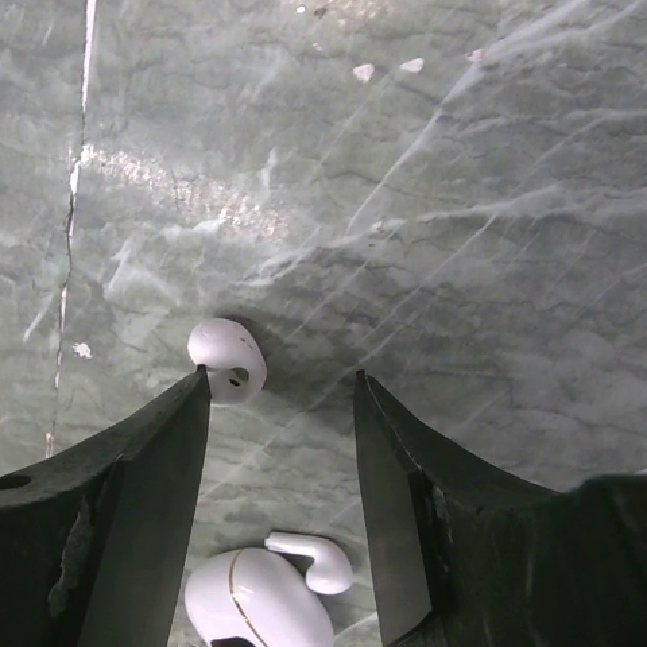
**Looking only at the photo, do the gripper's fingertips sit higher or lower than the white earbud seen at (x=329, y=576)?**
higher

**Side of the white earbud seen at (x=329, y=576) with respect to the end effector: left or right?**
right

